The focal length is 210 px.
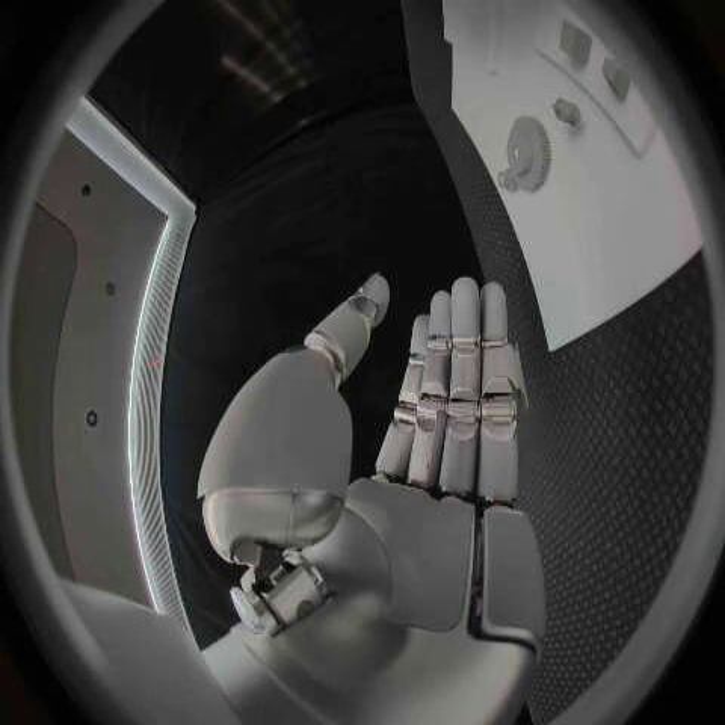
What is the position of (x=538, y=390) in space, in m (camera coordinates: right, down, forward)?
(0.218, 0.026, 0.207)

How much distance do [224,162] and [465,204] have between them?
2.07 metres

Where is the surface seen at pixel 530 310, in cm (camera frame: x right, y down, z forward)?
(20.4, -5.4, 20.5)

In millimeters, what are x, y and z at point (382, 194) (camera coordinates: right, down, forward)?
(75, -608, 803)

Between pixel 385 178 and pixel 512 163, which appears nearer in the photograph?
pixel 512 163

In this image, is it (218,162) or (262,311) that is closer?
(262,311)

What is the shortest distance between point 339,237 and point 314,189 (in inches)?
14.82

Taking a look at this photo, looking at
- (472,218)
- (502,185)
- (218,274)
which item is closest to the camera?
(502,185)

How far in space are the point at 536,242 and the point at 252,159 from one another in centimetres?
210.3

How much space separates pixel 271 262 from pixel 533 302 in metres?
1.03

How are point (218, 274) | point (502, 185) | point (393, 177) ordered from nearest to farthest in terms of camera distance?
point (502, 185)
point (393, 177)
point (218, 274)

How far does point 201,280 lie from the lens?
1133 millimetres

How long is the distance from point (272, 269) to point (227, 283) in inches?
14.58

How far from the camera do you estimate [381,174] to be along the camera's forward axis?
2.733ft

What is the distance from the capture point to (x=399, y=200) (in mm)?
772

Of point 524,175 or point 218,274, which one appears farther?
point 218,274

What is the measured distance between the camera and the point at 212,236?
1.22 metres

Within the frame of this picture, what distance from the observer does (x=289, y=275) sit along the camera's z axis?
85.1cm

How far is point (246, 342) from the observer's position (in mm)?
853

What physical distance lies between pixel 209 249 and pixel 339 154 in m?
1.07

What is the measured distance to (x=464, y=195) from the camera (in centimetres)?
33.6

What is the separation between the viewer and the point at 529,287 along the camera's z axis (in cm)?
19.9

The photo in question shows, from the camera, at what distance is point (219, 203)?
132.7cm
